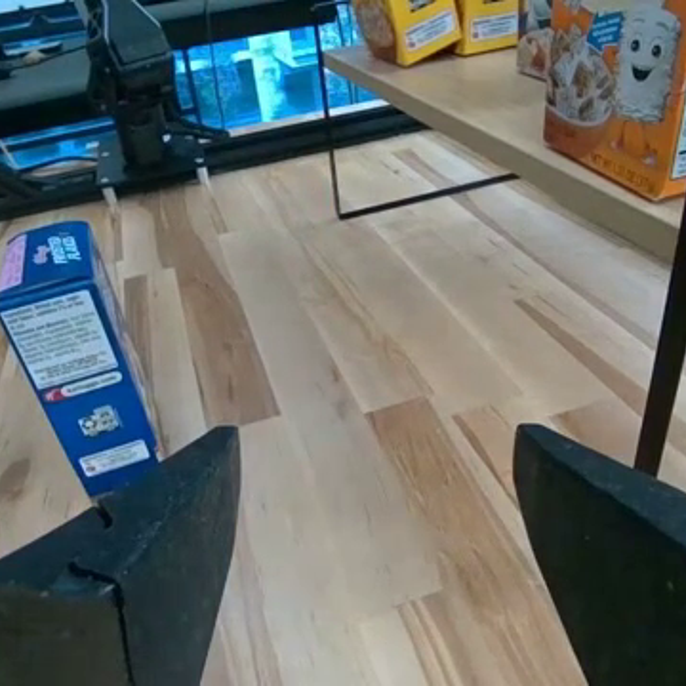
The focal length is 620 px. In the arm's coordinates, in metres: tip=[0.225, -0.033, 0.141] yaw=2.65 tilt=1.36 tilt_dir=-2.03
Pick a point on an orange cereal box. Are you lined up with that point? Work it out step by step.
Orange cereal box: pixel (410, 27)
Spot straight below the gripper: below the image
Error right in the image ≈ 0.044 m
Error up in the image ≈ 0.358 m
Image right, in the arm's axes = (cos(yaw), sin(yaw)) = (cos(2.65), sin(2.65)) = (-0.882, 0.472)
Image up, in the arm's axes = (-sin(yaw), cos(yaw)) = (-0.472, -0.882)
Move = error right · image right + error up · image up = 0.044 · (-0.882, 0.472) + 0.358 · (-0.472, -0.882) = (-0.208, -0.295) m
Goal = tip + move = (0.225, -0.033) + (-0.208, -0.295) = (0.017, -0.328) m
Distance to move = √((-0.208)² + (-0.295)²) = 0.361 m
Lined up (within 0.02 m)? 0.361 ≥ 0.02, so no
